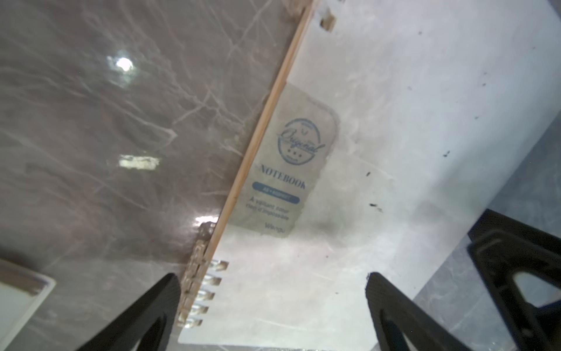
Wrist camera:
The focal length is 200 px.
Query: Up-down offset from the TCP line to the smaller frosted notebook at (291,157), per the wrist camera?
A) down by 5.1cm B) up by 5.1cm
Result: B
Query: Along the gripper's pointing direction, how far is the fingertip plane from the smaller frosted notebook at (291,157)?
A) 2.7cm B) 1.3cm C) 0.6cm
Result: A
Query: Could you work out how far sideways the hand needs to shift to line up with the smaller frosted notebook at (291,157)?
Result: Right by 0.8cm
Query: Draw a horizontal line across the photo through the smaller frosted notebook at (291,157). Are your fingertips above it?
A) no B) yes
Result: A
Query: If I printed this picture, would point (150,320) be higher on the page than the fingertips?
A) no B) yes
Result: A
